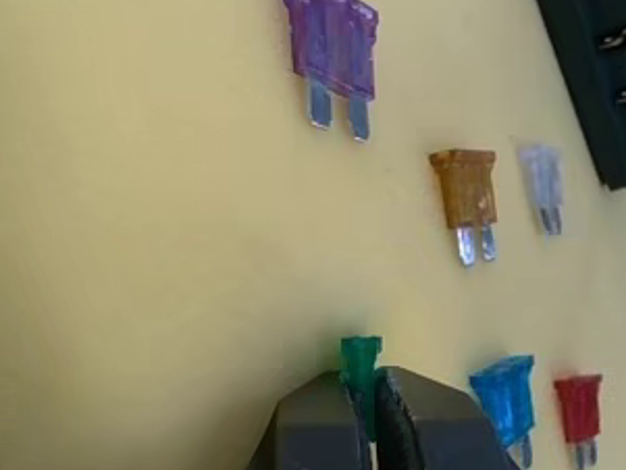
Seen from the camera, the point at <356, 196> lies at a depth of 12.3cm.
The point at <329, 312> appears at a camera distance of 10.9cm.
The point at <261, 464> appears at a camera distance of 7.7cm.
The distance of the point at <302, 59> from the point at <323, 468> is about 6.2cm.
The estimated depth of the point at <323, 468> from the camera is 7.1cm.
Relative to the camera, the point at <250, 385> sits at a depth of 9.2cm.
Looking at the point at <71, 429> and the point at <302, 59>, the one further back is the point at <302, 59>.
